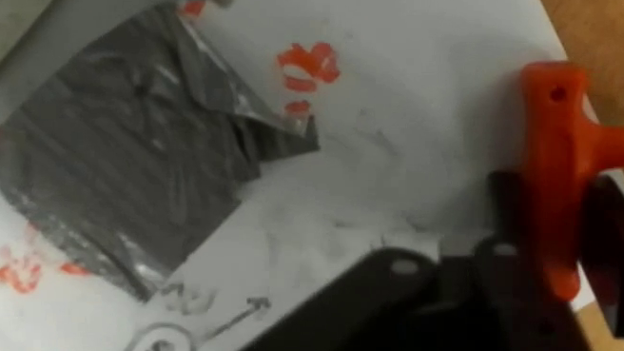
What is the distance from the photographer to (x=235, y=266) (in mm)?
173

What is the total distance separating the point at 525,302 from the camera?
0.103 m

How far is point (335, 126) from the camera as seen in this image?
0.162 metres

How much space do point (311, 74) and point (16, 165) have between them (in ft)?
0.215

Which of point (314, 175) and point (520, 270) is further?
point (314, 175)

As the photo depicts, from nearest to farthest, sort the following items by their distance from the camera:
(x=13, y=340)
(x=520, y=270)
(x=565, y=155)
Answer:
1. (x=520, y=270)
2. (x=565, y=155)
3. (x=13, y=340)

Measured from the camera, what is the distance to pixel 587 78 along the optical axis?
168mm

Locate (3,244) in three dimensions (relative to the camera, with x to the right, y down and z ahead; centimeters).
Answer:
(-6.7, 1.5, 16.8)

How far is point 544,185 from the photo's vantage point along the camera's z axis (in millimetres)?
156

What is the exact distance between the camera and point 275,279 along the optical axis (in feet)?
0.572

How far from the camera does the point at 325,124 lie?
0.162 meters

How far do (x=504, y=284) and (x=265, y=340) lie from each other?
39 mm

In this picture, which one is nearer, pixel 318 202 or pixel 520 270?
pixel 520 270

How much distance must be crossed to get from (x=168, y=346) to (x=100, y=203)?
0.130 ft

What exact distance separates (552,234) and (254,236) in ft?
0.230

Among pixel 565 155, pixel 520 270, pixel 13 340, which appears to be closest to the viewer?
pixel 520 270

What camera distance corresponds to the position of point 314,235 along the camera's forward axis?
171mm

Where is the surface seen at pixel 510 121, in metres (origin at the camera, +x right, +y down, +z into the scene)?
(0.048, -0.013, 0.164)

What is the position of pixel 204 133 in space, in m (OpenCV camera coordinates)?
(-0.023, -0.010, 0.161)

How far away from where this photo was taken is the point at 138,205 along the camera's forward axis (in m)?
0.166

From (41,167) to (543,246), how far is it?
11.3 cm

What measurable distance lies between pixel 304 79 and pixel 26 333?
87 millimetres
